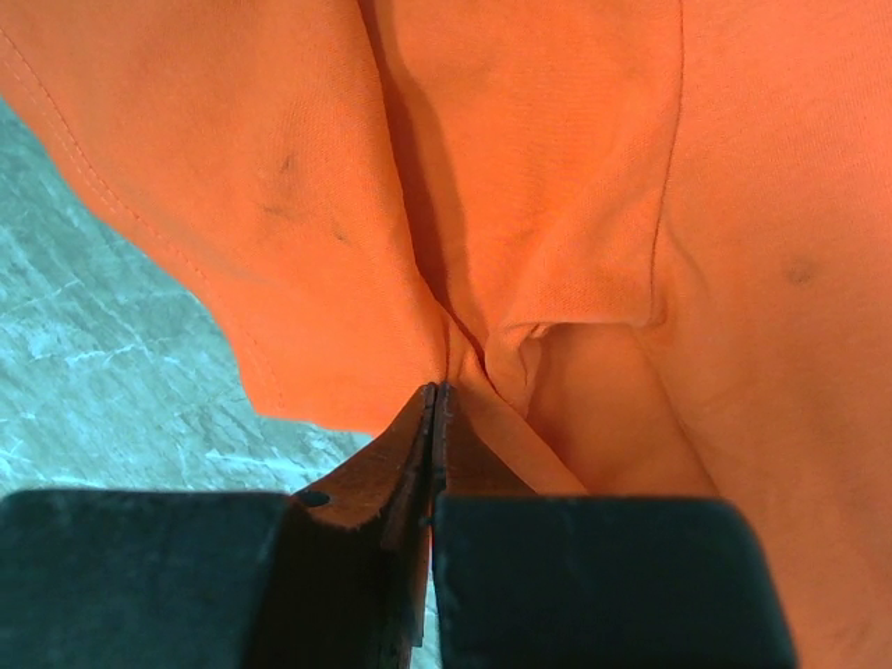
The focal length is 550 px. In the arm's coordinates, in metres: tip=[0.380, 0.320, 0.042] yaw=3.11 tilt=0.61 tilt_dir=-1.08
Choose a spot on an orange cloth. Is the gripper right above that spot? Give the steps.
Orange cloth: at (605, 215)
Going straight down, the gripper lands at: (463, 368)
Error right in the image ≈ 0.039 m
Error up in the image ≈ 0.050 m
Image right, in the arm's axes = (cos(yaw), sin(yaw)) = (cos(3.11), sin(3.11)) = (-1.000, 0.032)
Image up, in the arm's axes = (-sin(yaw), cos(yaw)) = (-0.032, -1.000)
Move = error right × image right + error up × image up = 0.039 × (-1.000, 0.032) + 0.050 × (-0.032, -1.000) = (-0.041, -0.049) m
New position = tip + move = (0.380, 0.320) + (-0.041, -0.049) = (0.339, 0.271) m
Distance to move = √((-0.041)² + (-0.049)²) = 0.064 m
Lined up (within 0.02 m)? 0.064 ≥ 0.02, so no
